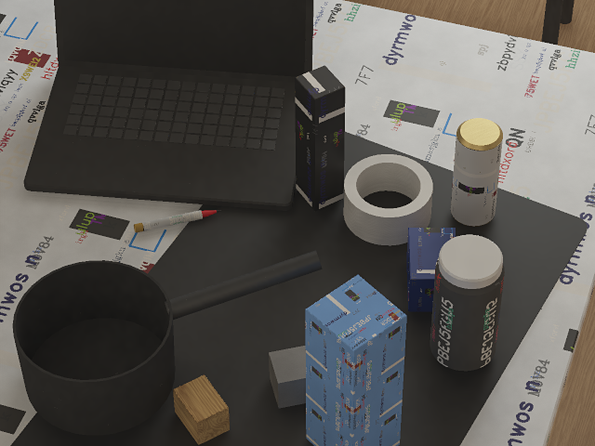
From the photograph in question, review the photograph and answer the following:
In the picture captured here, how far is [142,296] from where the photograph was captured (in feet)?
6.667

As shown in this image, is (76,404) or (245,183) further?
(245,183)

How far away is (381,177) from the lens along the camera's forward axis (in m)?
2.201

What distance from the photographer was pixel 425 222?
7.095 ft

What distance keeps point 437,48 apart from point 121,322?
60.5 centimetres

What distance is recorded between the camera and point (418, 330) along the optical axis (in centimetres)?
206.8

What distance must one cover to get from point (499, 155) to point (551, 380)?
26.8 cm

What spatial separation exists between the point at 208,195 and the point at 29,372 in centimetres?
36.8

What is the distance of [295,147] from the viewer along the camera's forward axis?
225.4 centimetres

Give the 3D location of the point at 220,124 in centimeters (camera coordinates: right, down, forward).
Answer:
(-9.5, -12.2, 228.2)

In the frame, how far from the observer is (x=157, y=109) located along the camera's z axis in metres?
2.301

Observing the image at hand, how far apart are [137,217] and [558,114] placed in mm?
548

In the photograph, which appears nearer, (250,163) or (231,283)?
(231,283)

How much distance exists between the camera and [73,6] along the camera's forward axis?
2.307m

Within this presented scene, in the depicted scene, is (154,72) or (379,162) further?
(154,72)

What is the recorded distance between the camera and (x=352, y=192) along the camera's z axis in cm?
215.0

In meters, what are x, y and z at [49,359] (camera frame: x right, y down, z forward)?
(-0.274, 0.151, 2.038)
